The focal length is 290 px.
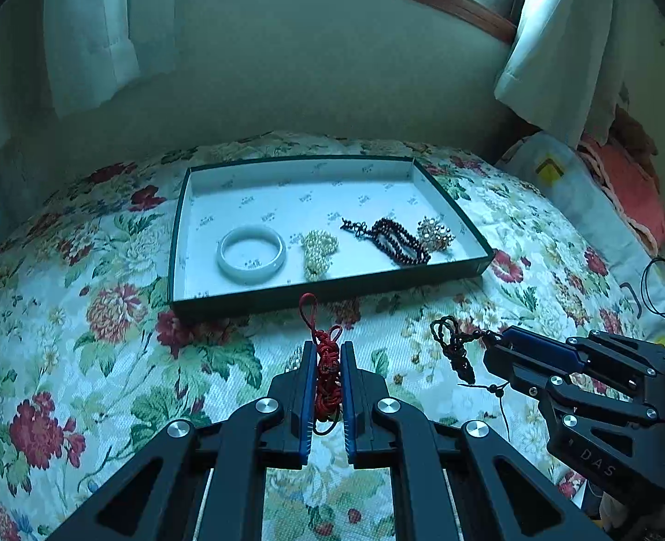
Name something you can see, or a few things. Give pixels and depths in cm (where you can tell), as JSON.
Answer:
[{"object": "gold brooch", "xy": [435, 234], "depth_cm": 32.1}, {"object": "red knotted cord charm", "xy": [327, 375]}, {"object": "green-rimmed tray", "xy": [329, 297], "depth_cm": 24.9}, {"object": "white bangle", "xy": [251, 255]}, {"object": "pillow", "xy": [583, 199]}]

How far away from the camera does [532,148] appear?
23.84 inches

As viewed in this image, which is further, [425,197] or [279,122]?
[279,122]

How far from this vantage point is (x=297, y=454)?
0.197 ft

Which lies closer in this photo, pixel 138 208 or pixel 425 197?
pixel 138 208

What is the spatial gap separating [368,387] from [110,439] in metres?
0.21

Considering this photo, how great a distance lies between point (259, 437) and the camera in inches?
2.50

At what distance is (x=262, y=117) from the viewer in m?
0.52

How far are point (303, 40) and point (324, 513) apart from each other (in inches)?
26.45

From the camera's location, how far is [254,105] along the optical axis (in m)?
0.49

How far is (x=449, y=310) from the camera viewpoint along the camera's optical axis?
10.65 inches

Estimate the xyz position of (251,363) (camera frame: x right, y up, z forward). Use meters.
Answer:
(-0.063, -0.072, 0.209)

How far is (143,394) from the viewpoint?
0.17 meters

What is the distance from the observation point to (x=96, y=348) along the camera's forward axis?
18.4 cm

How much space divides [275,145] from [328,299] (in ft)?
1.06

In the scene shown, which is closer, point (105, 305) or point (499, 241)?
point (105, 305)

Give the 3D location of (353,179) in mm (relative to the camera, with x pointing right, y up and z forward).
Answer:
(30, 131, 397)

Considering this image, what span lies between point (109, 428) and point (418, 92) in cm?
79.7
